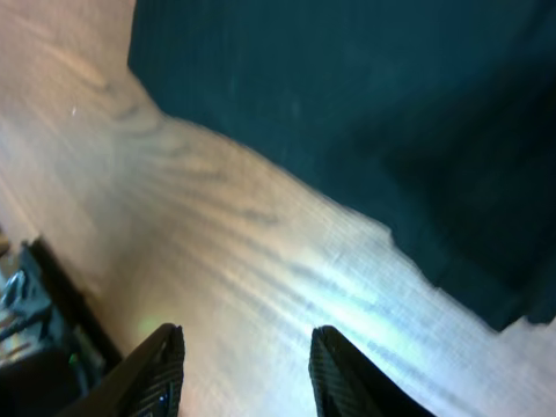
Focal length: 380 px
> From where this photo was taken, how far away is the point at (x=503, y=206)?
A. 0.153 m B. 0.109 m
A
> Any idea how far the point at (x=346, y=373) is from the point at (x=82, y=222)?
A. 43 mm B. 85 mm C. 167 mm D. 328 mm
D
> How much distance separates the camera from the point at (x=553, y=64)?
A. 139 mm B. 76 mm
A
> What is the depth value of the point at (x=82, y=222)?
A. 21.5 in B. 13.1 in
B
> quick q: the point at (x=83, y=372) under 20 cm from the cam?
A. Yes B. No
B
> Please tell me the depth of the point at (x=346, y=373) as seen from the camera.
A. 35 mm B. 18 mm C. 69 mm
C
